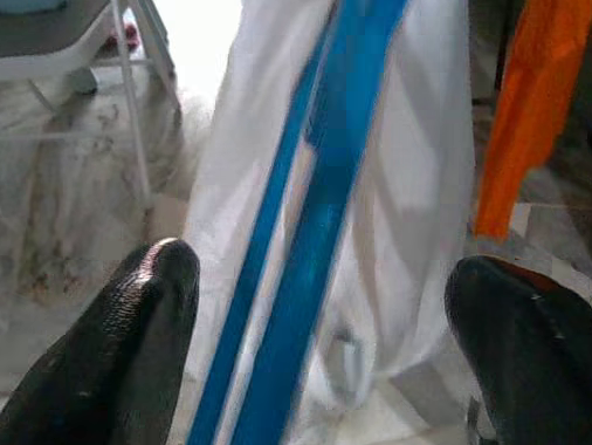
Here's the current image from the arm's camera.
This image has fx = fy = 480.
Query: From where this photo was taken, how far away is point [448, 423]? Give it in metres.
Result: 0.788
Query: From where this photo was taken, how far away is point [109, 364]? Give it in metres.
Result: 0.061
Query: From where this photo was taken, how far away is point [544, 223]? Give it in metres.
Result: 1.020
